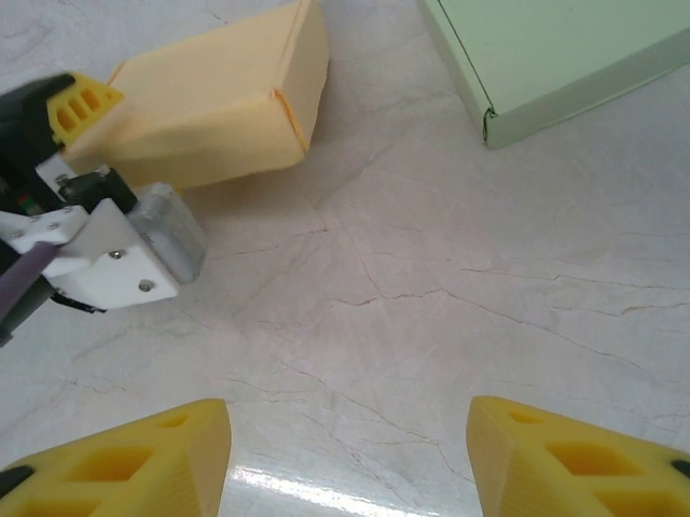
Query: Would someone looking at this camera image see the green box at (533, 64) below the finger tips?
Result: No.
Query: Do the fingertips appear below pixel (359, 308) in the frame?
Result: Yes.
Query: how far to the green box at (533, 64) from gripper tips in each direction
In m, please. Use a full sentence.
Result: To touch the green box, the robot must shift its gripper 0.092 m right, 0.068 m up and 0.158 m forward.
